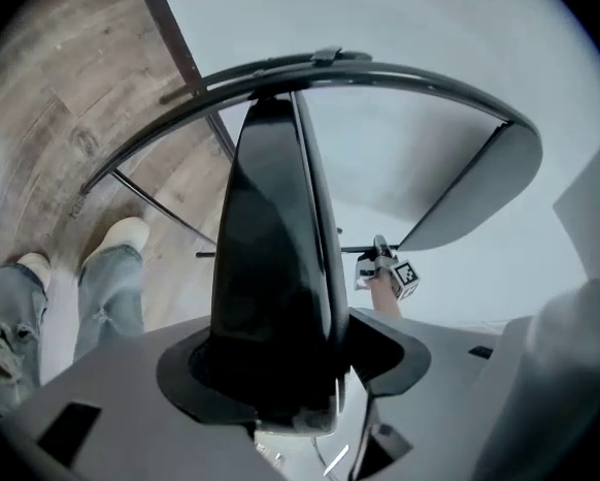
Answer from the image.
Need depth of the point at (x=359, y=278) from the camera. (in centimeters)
36.7 cm
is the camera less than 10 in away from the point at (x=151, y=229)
No
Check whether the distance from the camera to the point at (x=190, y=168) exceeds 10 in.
Yes
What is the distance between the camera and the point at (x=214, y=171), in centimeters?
49.3 cm
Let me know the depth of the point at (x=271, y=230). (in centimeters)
9.2 cm
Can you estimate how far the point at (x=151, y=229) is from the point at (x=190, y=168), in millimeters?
230 mm
